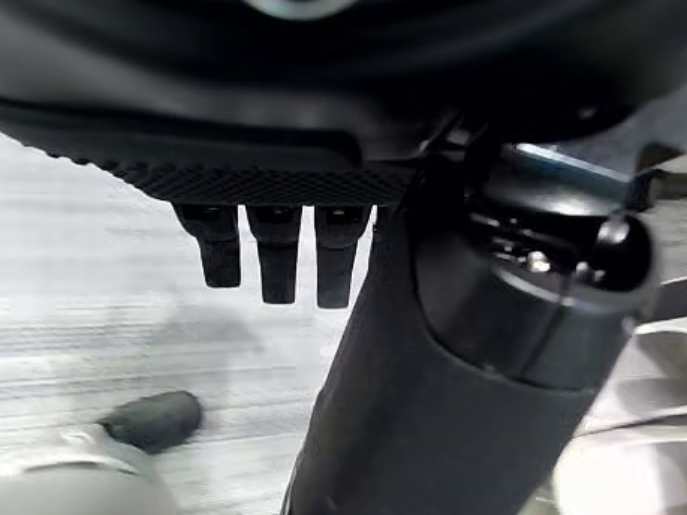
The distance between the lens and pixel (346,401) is 68 mm.
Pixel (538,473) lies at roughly 63 mm from the camera.
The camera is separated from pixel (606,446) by 366 mm.
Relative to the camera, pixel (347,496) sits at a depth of 71 mm.
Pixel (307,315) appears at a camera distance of 607 mm.
